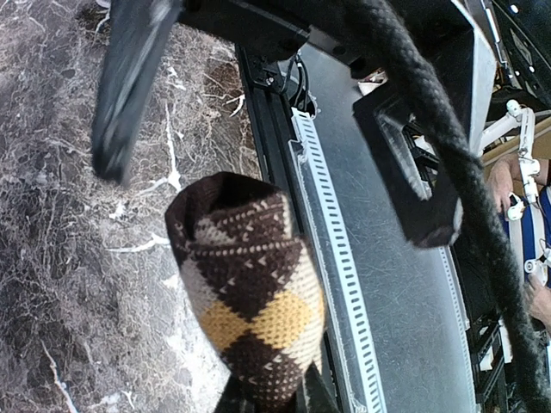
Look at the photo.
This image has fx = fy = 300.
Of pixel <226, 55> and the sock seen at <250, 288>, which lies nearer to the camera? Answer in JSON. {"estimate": "sock seen at <250, 288>"}
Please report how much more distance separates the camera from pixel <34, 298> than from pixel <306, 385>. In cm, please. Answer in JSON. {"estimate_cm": 10.3}
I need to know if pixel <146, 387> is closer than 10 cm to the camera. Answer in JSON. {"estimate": false}
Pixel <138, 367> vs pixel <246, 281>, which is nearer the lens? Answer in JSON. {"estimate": "pixel <246, 281>"}
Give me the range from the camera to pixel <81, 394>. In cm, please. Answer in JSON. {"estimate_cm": 16.2}
